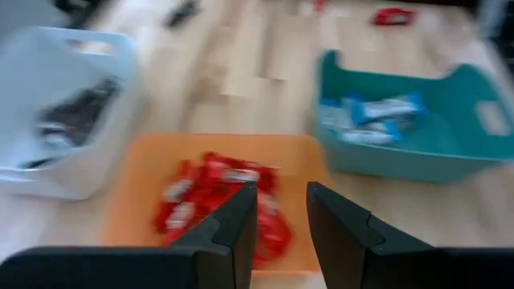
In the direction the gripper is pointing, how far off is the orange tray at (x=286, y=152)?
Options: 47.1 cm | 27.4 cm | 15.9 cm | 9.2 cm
15.9 cm
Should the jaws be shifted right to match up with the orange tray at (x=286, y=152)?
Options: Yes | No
Yes
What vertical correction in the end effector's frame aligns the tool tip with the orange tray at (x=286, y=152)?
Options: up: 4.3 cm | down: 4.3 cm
down: 4.3 cm
